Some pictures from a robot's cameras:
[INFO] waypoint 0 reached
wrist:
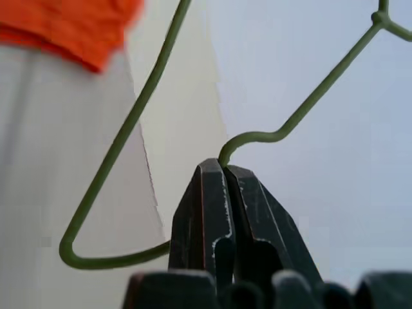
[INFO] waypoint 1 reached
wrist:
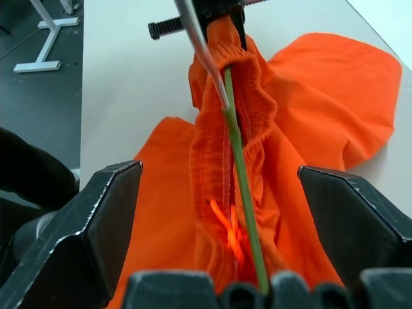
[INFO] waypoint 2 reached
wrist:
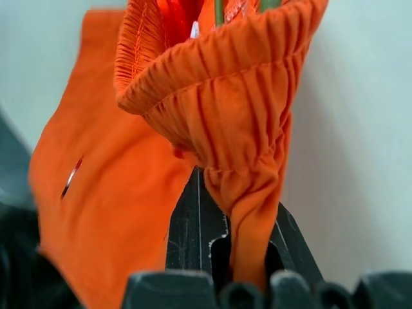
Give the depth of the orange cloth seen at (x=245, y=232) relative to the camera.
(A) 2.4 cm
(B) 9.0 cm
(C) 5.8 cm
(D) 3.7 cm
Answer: (C) 5.8 cm
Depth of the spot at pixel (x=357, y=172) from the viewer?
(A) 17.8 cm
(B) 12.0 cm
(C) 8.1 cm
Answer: (A) 17.8 cm
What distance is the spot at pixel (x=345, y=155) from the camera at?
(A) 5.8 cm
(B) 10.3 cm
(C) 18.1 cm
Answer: (C) 18.1 cm
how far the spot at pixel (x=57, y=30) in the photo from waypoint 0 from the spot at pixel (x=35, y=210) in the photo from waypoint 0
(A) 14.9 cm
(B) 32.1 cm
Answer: (A) 14.9 cm
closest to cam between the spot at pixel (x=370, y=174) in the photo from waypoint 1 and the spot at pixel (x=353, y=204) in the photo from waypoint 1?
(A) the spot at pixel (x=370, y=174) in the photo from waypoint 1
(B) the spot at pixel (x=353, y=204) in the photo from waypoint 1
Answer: (B) the spot at pixel (x=353, y=204) in the photo from waypoint 1
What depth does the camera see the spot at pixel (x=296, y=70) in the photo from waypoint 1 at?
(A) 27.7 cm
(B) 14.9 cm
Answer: (A) 27.7 cm
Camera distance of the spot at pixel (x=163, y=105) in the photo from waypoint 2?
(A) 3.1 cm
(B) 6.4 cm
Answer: (B) 6.4 cm
